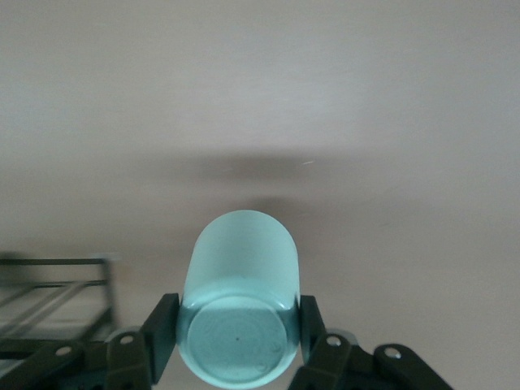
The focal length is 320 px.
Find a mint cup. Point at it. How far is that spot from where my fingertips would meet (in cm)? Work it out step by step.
Where the fingertips would meet: at (241, 310), depth ≈ 16.4 cm
Mint cup: at (237, 322), depth ≈ 13.5 cm
Ahead = object depth − fingertip depth = 13.5 − 16.4 = -2.9 cm
Right of the fingertips ≈ 0.0 cm
Down from the fingertips ≈ -0.5 cm
Total distance = √(ahead² + right² + down²) = √((-2.9)² + 0.0² + (-0.5)²) = 2.9 cm
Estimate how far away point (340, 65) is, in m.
0.315
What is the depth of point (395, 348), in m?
0.105
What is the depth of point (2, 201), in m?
0.356
